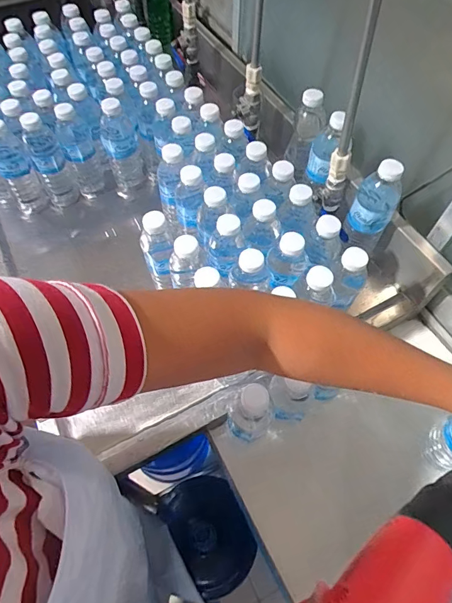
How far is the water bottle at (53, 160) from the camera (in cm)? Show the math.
Edges: (26, 112), (71, 205)
True size ~ 18.7 cm
Apparent size = sqrt((71 - 26)**2 + (205 - 112)**2) = 103 px
Focal length ~ 390 px
Distance from the camera = focal length * true size / apparent size = 390 * 18.7 / 103 = 70.8 cm
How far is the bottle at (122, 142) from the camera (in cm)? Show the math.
Edges: (105, 98), (134, 194)
True size ~ 18.9 cm
Apparent size = sqrt((134 - 105)**2 + (194 - 98)**2) = 100 px
Distance from the camera = focal length * true size / apparent size = 390 * 18.9 / 100 = 73.7 cm
